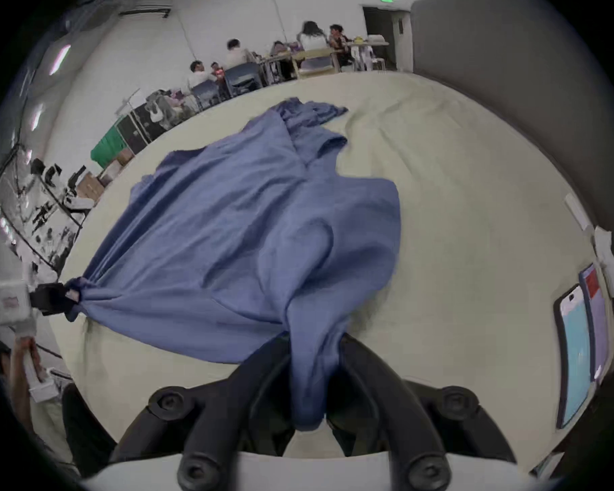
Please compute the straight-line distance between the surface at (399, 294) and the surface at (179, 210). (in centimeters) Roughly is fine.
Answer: roughly 32 cm
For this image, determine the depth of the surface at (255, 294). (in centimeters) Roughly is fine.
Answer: roughly 12 cm
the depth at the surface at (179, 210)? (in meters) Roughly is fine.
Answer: roughly 0.26 m
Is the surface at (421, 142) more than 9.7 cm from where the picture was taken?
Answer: yes
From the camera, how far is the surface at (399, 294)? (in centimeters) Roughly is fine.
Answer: roughly 13 cm
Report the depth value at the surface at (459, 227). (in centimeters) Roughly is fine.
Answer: roughly 15 cm
